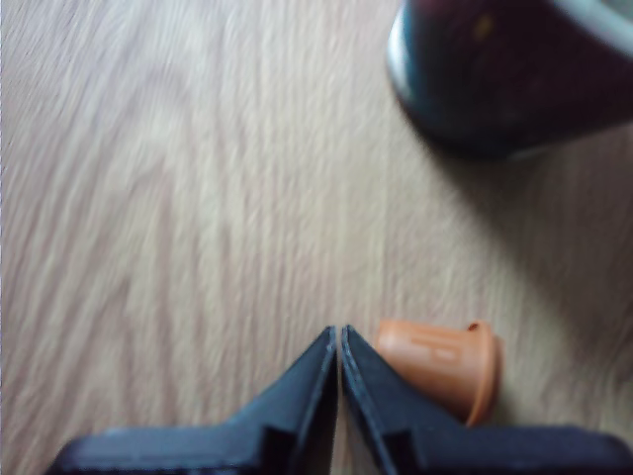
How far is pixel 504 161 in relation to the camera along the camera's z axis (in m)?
0.152

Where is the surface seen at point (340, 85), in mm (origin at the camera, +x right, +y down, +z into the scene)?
(8, -50, 148)

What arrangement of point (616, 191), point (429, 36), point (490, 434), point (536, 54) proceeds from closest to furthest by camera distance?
point (490, 434), point (536, 54), point (429, 36), point (616, 191)

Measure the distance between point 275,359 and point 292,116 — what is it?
77 mm

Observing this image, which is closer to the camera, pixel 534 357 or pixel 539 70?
pixel 539 70

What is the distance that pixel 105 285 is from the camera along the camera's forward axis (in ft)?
0.431

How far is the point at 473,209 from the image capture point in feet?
0.493

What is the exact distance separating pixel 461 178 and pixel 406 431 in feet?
0.352

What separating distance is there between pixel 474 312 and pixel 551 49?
0.088 m

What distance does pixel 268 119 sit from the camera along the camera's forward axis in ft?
0.471

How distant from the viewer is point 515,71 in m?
0.093

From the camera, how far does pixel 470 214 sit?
150 millimetres

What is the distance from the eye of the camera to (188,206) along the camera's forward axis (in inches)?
5.40

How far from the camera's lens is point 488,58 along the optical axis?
0.096 meters

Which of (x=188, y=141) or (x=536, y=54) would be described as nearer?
(x=536, y=54)

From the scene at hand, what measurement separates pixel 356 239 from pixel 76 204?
0.084 meters

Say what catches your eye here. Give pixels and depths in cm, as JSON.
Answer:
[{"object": "dark mug", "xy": [514, 68], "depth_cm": 9.3}, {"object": "capsule", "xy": [442, 364], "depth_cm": 11.8}]

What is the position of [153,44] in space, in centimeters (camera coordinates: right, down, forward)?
(-5.1, -6.1, 14.1)
